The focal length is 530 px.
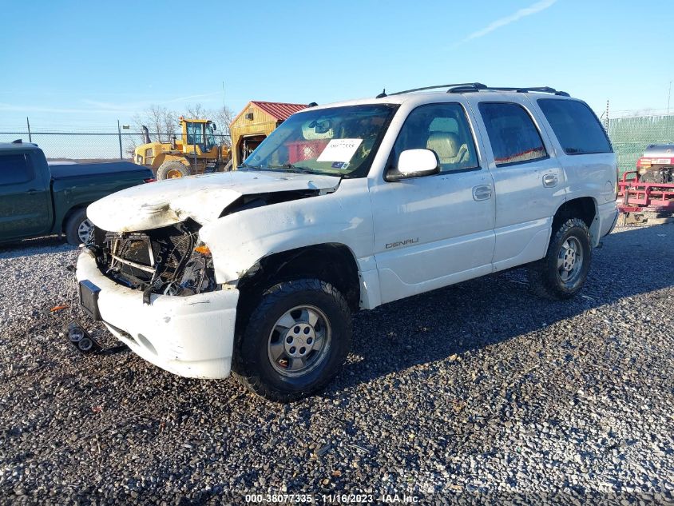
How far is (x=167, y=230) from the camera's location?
3.39 m

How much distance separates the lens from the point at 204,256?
10.1ft

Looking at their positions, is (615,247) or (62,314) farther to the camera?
(615,247)

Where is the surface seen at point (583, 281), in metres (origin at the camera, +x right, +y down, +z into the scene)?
(2.57, 0.30, 5.53)

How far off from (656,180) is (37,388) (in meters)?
12.6

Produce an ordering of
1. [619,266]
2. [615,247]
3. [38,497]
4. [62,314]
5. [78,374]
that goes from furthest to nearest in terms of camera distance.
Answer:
[615,247], [619,266], [62,314], [78,374], [38,497]

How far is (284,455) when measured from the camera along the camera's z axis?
2.91 meters

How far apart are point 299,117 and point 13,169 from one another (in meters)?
6.17

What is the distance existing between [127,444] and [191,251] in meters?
1.15

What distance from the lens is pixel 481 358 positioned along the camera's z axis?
13.4 ft

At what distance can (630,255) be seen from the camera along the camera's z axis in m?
7.68

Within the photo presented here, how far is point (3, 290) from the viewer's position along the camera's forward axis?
6200 mm

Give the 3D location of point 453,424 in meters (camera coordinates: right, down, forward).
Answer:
(0.70, 1.03, 3.17)

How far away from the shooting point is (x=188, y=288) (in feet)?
9.98

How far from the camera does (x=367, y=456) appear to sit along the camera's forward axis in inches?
113

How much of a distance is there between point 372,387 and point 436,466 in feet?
3.04

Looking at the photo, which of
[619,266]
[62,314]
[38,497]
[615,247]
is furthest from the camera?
[615,247]

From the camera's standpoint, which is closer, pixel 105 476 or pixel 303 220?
pixel 105 476

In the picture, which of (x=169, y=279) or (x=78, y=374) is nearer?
(x=169, y=279)

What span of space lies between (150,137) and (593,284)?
94.2 feet

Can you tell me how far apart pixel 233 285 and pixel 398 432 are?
1.29 meters

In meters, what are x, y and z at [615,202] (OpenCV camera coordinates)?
(3.05, -0.55, 5.82)

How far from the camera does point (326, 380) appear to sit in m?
3.56
